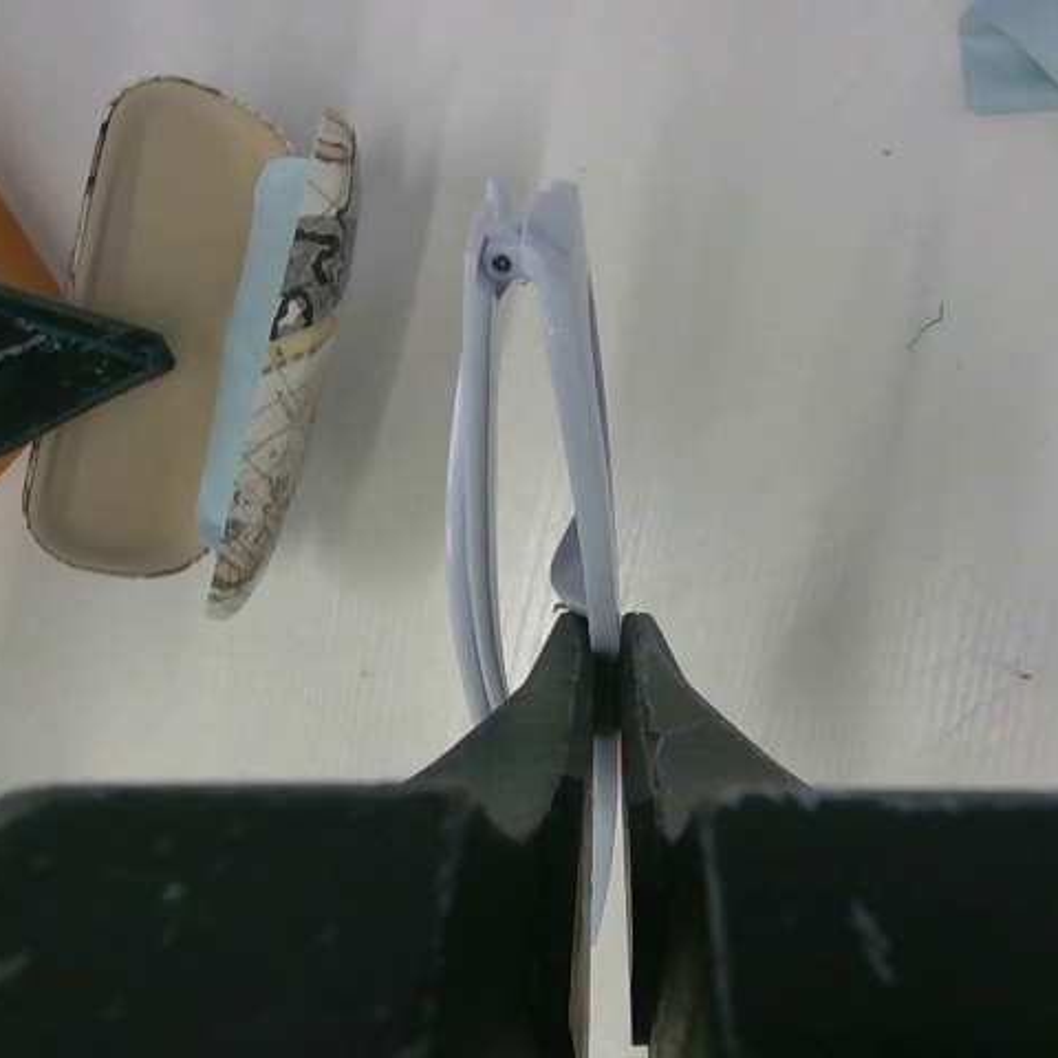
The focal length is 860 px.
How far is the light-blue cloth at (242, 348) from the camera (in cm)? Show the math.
True size ≈ 12.5 cm
Edge pixels: (200, 531), (287, 160)
Size in pixels = √((287 − 200)² + (531 − 160)²) = 381 px
Depth = focal length × true size / size in pixels = 860 × 12.5 / 381 = 28.2 cm
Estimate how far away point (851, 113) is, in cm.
27.8
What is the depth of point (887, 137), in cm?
27.5
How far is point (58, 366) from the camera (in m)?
0.253
